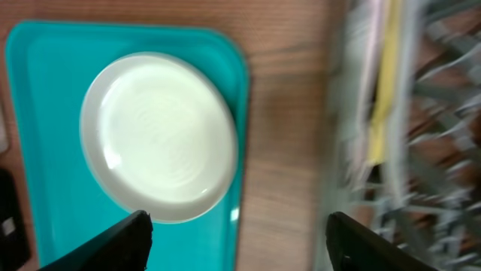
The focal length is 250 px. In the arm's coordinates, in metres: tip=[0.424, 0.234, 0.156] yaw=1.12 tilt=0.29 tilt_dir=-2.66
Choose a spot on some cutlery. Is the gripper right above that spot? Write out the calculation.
Cutlery: pixel (387, 83)
Where the gripper would land: (276, 130)
Gap right in the picture ~ 0.085 m
Gap up in the picture ~ 0.049 m
Picture right, in the arm's axes = (cos(yaw), sin(yaw)) = (cos(1.12), sin(1.12)) = (0.436, 0.900)
Picture up, in the arm's axes = (-sin(yaw), cos(yaw)) = (-0.900, 0.436)
Move = gap right * picture right + gap up * picture up = 0.085 * (0.436, 0.900) + 0.049 * (-0.900, 0.436) = (-0.007, 0.098) m
Target = tip + move = (0.424, 0.234) + (-0.007, 0.098) = (0.417, 0.332) m
Distance to move = sqrt((-0.007)**2 + 0.098**2) = 0.098 m
Lined up (within 0.02 m)? 0.098 >= 0.02, so no
